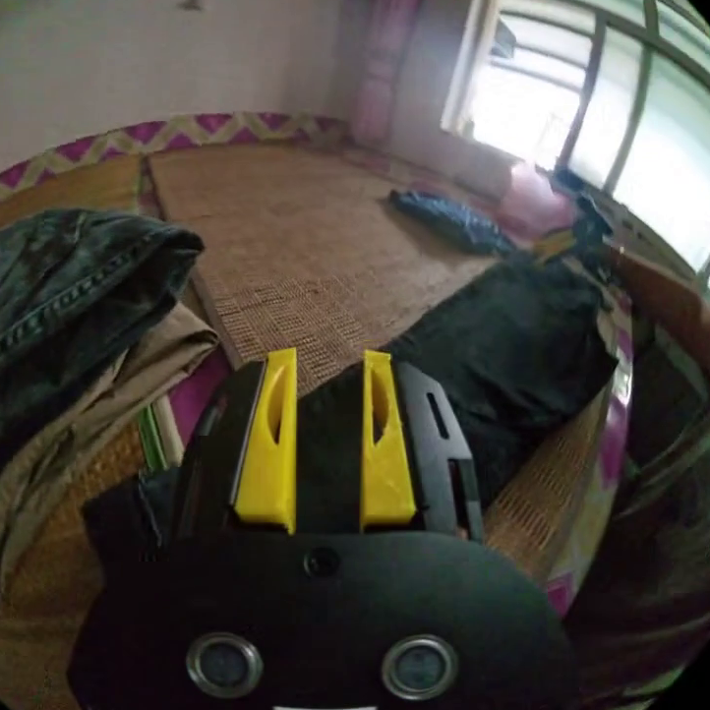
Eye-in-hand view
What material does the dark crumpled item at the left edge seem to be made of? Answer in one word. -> Fabric
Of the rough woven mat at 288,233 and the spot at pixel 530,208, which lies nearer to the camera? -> The rough woven mat at 288,233.
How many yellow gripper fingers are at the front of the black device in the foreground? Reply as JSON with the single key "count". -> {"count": 2}
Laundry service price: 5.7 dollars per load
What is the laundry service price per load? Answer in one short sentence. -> The laundry service costs 5.7 dollars per load.
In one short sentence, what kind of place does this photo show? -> It shows the inside of a room with a large window.
